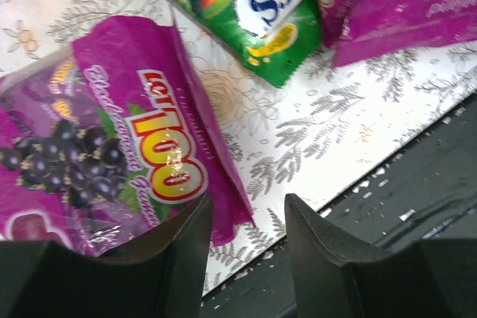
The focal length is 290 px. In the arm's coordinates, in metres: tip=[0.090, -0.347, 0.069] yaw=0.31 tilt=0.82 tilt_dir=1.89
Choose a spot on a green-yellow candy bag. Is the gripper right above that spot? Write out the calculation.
Green-yellow candy bag: pixel (267, 25)
Going straight down, the gripper lands at: (252, 181)
Offset right in the picture ≈ 0.010 m
Offset up in the picture ≈ 0.101 m
Picture right, in the arm's axes = (cos(yaw), sin(yaw)) = (cos(0.31), sin(0.31)) = (0.952, 0.305)
Picture up, in the arm's axes = (-sin(yaw), cos(yaw)) = (-0.305, 0.952)
Move = offset right * picture right + offset up * picture up = 0.010 * (0.952, 0.305) + 0.101 * (-0.305, 0.952) = (-0.021, 0.099) m
Goal = tip + move = (0.090, -0.347) + (-0.021, 0.099) = (0.069, -0.248) m
Distance to move = sqrt((-0.021)^2 + 0.099^2) = 0.101 m
Lined up (within 0.02 m)? 0.101 >= 0.02, so no
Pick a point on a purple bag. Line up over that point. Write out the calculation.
Purple bag: pixel (95, 126)
Going straight down, the gripper lands at: (252, 181)
Offset right in the picture ≈ -0.081 m
Offset up in the picture ≈ 0.036 m
Picture right, in the arm's axes = (cos(yaw), sin(yaw)) = (cos(0.31), sin(0.31)) = (0.952, 0.305)
Picture up, in the arm's axes = (-sin(yaw), cos(yaw)) = (-0.305, 0.952)
Move = offset right * picture right + offset up * picture up = -0.081 * (0.952, 0.305) + 0.036 * (-0.305, 0.952) = (-0.088, 0.010) m
Goal = tip + move = (0.090, -0.347) + (-0.088, 0.010) = (0.002, -0.337) m
Distance to move = sqrt((-0.088)^2 + 0.010^2) = 0.089 m
Lined up before the move (within 0.02 m)? 0.089 >= 0.02, so no
